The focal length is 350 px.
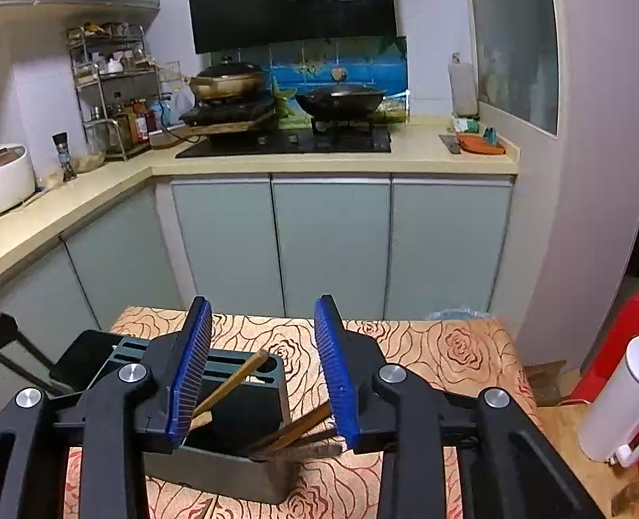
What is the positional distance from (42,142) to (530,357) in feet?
5.84

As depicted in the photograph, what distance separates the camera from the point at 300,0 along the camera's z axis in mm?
1096

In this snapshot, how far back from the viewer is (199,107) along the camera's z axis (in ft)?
3.90

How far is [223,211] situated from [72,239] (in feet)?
1.66

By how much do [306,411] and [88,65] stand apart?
1.40 m

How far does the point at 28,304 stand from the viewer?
635 millimetres

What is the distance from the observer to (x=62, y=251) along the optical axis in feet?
2.46

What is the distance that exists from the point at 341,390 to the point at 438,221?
3.347 feet

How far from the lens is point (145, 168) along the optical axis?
1055 millimetres

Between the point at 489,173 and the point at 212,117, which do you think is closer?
the point at 489,173

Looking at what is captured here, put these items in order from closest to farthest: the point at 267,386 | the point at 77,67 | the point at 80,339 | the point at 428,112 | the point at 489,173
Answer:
the point at 267,386, the point at 80,339, the point at 489,173, the point at 77,67, the point at 428,112

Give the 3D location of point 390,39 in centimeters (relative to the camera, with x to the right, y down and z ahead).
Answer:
(32.6, -87.7, 123.1)

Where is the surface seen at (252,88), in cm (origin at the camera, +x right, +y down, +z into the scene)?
(-22.8, -61.2, 115.4)

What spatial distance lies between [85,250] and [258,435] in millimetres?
828

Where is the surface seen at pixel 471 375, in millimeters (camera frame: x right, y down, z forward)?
(211, 160, 435)

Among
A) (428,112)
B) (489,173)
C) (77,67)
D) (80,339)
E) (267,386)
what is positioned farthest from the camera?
(428,112)

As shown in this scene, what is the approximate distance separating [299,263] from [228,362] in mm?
915

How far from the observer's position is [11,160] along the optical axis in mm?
761

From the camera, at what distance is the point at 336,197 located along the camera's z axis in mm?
1045

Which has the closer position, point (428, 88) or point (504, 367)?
point (504, 367)

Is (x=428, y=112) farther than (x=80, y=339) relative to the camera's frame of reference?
Yes

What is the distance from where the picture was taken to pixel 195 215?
1.16 meters

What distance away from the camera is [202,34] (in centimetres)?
120.2
